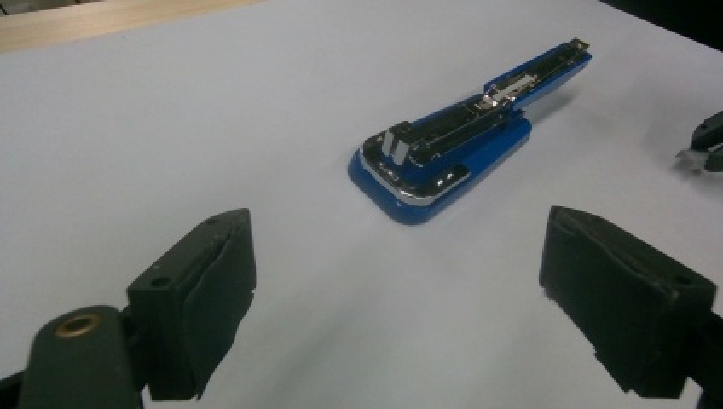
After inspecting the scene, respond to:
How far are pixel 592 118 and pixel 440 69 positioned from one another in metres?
0.127

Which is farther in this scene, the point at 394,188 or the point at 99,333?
the point at 394,188

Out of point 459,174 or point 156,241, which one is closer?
point 156,241

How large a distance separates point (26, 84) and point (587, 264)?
0.305 metres

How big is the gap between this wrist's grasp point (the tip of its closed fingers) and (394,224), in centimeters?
8.6

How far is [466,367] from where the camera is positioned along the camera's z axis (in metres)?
0.157

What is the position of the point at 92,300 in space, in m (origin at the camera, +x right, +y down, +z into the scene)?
(-0.111, 0.040, 0.151)

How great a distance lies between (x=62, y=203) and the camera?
0.582ft

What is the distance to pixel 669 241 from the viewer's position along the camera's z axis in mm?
221

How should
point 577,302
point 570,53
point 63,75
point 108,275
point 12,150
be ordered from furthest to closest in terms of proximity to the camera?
point 570,53, point 63,75, point 12,150, point 108,275, point 577,302

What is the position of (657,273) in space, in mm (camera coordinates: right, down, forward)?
(52, 12, 65)

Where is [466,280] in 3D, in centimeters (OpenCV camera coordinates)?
(5.2, 3.7, 18.3)

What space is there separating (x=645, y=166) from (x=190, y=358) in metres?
0.313

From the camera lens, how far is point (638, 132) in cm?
29.1

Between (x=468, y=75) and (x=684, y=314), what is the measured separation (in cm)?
27.7

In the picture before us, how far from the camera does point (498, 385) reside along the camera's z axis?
15.4 centimetres

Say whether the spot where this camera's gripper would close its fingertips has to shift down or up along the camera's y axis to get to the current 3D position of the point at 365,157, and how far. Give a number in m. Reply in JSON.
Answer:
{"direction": "up", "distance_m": 0.033}

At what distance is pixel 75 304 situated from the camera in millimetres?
149

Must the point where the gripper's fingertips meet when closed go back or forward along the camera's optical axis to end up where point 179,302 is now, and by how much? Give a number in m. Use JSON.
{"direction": "back", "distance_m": 0.049}

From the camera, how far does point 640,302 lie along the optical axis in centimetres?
6.6

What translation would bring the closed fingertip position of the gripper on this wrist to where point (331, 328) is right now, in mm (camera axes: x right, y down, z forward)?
(-22, 46, 45)

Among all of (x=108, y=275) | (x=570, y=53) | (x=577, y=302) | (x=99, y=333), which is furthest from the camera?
(x=570, y=53)

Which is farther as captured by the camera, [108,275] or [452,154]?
[452,154]

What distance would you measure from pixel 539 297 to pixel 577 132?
158 millimetres

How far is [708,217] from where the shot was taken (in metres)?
0.240

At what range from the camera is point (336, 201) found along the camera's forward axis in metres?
0.203

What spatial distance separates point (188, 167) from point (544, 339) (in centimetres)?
20.0
